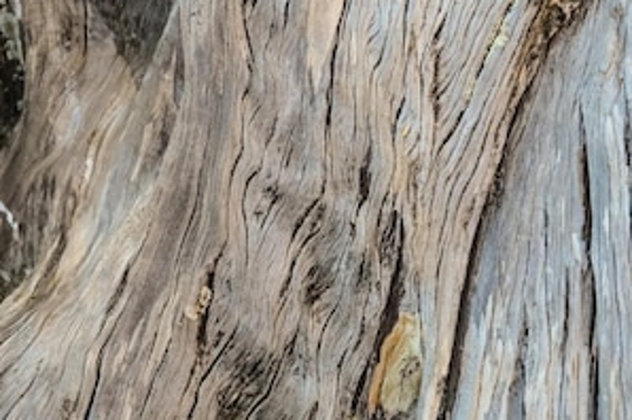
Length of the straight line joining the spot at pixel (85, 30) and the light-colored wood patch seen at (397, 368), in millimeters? About 240 millimeters, straight-line.
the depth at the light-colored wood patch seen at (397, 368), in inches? I'd estimate 20.8 inches.
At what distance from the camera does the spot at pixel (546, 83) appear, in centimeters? Close to 49.1 centimeters.
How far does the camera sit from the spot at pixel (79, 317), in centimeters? Depth: 57.7 centimeters.
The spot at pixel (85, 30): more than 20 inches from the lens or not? yes
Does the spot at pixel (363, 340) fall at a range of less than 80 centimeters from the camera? yes
